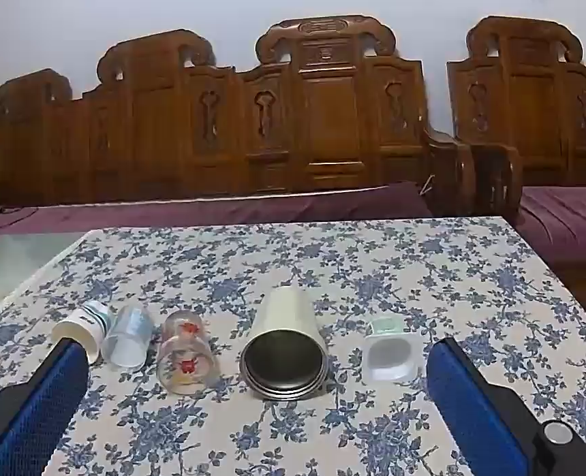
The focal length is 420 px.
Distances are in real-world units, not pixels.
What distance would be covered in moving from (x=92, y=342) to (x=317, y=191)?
1.16 m

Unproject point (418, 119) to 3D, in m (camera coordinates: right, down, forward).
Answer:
(0.464, -0.429, 1.451)

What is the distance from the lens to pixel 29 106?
1.66 meters

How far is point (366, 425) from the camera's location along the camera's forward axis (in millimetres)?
387

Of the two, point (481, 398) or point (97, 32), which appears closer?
point (481, 398)

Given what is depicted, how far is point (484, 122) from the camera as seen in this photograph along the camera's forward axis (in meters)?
1.42

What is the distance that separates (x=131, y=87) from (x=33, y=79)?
0.58 m

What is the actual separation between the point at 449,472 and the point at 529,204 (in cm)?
106.4

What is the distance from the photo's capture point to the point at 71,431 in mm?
379

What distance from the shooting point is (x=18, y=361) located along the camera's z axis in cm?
48.6

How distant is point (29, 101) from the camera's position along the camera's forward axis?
165.2 centimetres

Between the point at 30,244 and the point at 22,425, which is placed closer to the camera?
the point at 22,425

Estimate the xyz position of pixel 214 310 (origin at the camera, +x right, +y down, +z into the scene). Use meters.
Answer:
(-0.115, 0.109, 0.612)

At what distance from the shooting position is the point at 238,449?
0.37m

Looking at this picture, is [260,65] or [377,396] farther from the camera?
[260,65]

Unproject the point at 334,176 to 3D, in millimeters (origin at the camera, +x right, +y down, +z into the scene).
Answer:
(152, -226, 1523)

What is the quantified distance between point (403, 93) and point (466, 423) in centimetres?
151.1

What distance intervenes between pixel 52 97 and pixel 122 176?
1.828 ft

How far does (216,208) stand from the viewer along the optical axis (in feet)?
4.68

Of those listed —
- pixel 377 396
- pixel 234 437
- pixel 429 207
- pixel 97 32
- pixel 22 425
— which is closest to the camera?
pixel 22 425

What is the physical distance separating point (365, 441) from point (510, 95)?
1.46 meters

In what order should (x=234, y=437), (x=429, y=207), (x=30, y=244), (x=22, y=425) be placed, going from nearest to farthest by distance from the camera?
(x=22, y=425), (x=234, y=437), (x=30, y=244), (x=429, y=207)

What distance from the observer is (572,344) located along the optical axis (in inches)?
17.68
